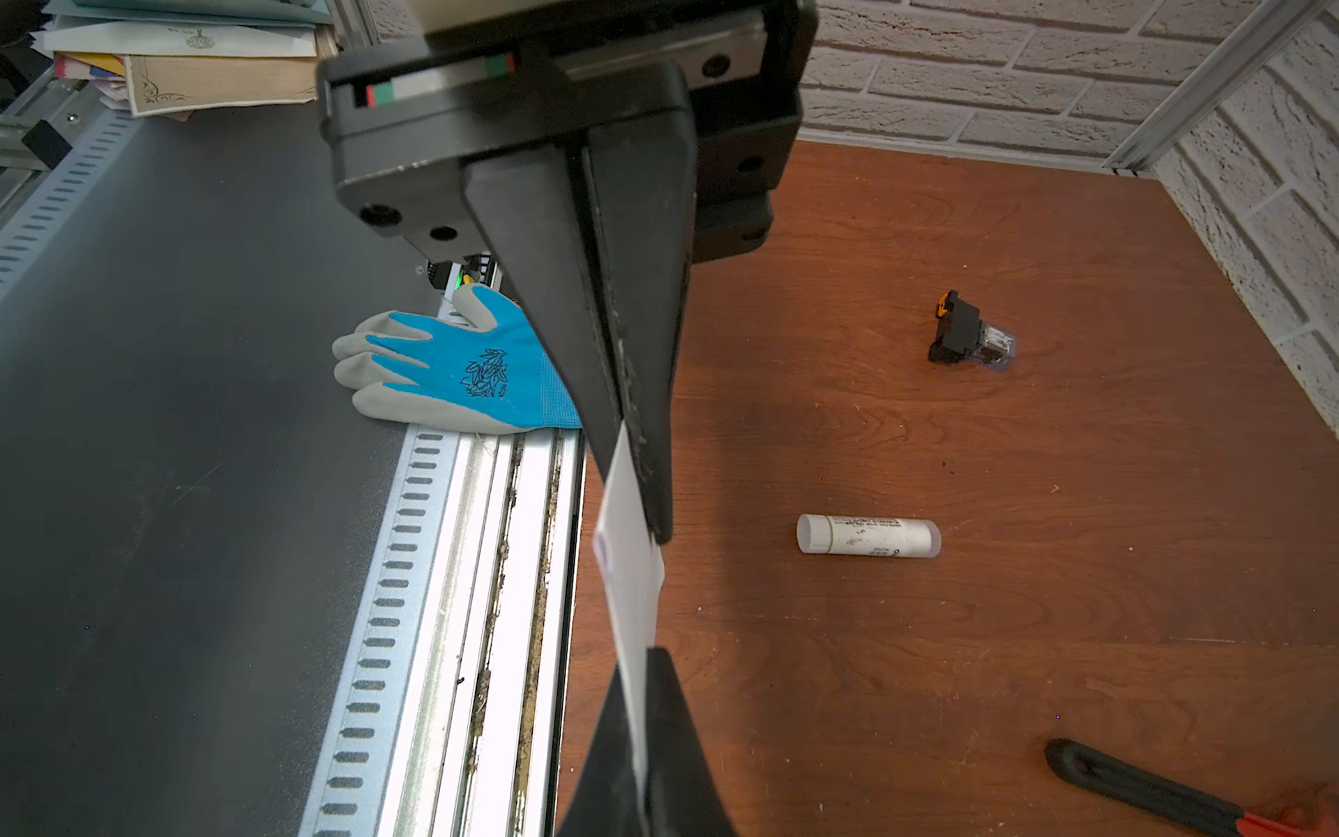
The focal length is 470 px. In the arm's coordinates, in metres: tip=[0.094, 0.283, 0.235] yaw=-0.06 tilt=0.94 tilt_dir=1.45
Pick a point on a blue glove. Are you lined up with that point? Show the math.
Blue glove: pixel (467, 376)
Going straight down, the gripper lands at: (604, 668)
Offset right in the image ≈ -0.112 m
Offset up in the image ≈ 0.188 m
Image right, in the arm's axes = (cos(yaw), sin(yaw)) = (cos(-0.06), sin(-0.06)) = (0.998, -0.060)
Image up, in the arm's axes = (-sin(yaw), cos(yaw)) = (0.060, 0.998)
Move = offset right × image right + offset up × image up = -0.112 × (0.998, -0.060) + 0.188 × (0.060, 0.998) = (-0.100, 0.194) m
Target = tip + move = (0.094, 0.283) + (-0.100, 0.194) = (-0.006, 0.477) m
Distance to move = √((-0.100)² + 0.194²) = 0.218 m
Lined up (within 0.02 m)? 0.218 ≥ 0.02, so no
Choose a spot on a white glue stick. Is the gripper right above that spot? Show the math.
White glue stick: pixel (830, 536)
Going straight down, the gripper lands at: (604, 668)
Offset right in the image ≈ 0.156 m
Offset up in the image ≈ 0.076 m
Image right, in the arm's axes = (cos(yaw), sin(yaw)) = (cos(-0.06), sin(-0.06)) = (0.998, -0.060)
Image up, in the arm's axes = (-sin(yaw), cos(yaw)) = (0.060, 0.998)
Move = offset right × image right + offset up × image up = 0.156 × (0.998, -0.060) + 0.076 × (0.060, 0.998) = (0.160, 0.066) m
Target = tip + move = (0.094, 0.283) + (0.160, 0.066) = (0.254, 0.349) m
Distance to move = √(0.160² + 0.066²) = 0.173 m
Lined up (within 0.02 m)? 0.173 ≥ 0.02, so no
